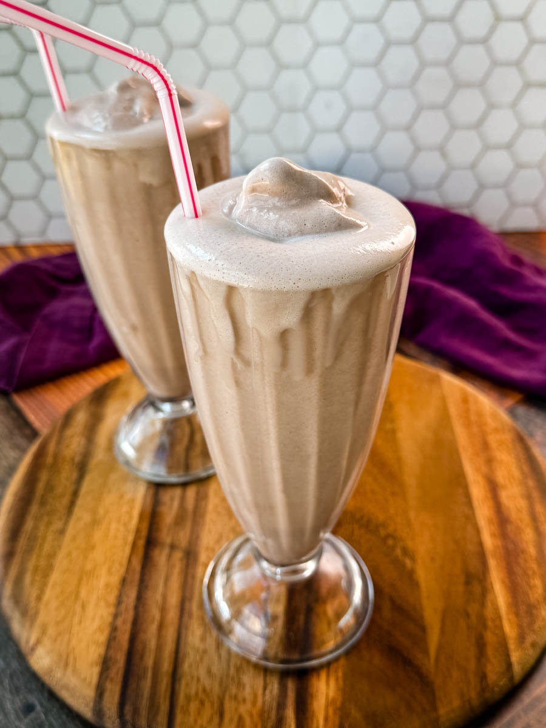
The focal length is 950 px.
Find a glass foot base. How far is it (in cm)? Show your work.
Pixel: (289, 603)
Edges: (204, 600), (372, 606)
Size in pixels = sqrt((372 - 204)^2 + (606 - 600)^2) = 168 px
Physical size ≈ 7.4 cm
Distance from the camera = focal length * physical size / size in pixels = 950 * 7.4 / 168 = 41.8 cm
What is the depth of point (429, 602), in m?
0.405
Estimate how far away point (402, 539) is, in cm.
43.5
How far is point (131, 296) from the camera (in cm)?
44.2
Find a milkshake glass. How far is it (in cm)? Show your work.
Pixel: (289, 390)
Edges: (285, 667), (289, 161)
Size in pixels = sqrt((289 - 285)^2 + (667 - 161)^2) = 506 px
Physical size ≈ 17.8 cm
Distance from the camera = focal length * physical size / size in pixels = 950 * 17.8 / 506 = 33.4 cm
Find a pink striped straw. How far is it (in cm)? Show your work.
Pixel: (51, 70)
Edges: (39, 30), (65, 110)
Size in pixels = sqrt((65 - 39)^2 + (110 - 30)^2) = 84 px
Physical size ≈ 3.8 cm
Distance from the camera = focal length * physical size / size in pixels = 950 * 3.8 / 84 = 43.0 cm
